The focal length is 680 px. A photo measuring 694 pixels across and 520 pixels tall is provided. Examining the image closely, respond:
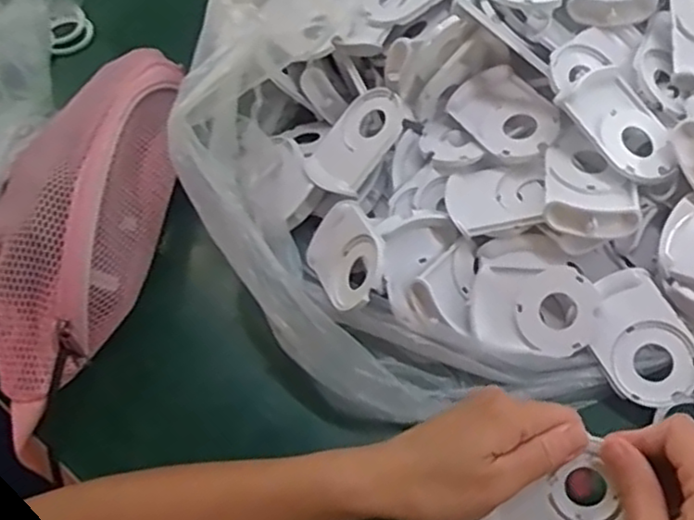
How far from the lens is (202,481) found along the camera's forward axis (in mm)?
371

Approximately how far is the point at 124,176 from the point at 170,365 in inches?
5.36

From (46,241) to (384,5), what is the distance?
304 mm

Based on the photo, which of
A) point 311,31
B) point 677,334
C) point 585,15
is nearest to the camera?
point 677,334

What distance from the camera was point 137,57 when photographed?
1.816 feet

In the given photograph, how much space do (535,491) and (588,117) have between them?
0.24m

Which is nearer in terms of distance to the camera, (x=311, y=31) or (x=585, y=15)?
(x=585, y=15)

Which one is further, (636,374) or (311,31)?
(311,31)

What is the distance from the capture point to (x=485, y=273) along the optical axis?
0.45 metres

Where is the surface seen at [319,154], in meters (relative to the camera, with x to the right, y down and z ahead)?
(-0.021, -0.080, 0.520)

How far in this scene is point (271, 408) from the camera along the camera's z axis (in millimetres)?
447

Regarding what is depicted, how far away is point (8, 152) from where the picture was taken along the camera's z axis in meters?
0.51

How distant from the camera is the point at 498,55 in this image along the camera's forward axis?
1.619 feet

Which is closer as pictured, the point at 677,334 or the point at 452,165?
the point at 677,334

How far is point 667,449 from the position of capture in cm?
32.8

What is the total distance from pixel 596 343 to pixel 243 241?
23.0 cm

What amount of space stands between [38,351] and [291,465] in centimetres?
18.9

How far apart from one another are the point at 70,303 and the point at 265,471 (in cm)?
17.5

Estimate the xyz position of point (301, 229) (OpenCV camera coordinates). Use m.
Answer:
(-0.034, -0.024, 0.523)

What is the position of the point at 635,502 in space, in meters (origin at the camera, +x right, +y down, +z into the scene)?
(0.139, 0.117, 0.321)

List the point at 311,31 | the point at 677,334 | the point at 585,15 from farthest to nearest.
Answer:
the point at 311,31
the point at 585,15
the point at 677,334

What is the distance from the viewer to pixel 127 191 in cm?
48.8

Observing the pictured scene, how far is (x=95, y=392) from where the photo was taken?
0.48 m
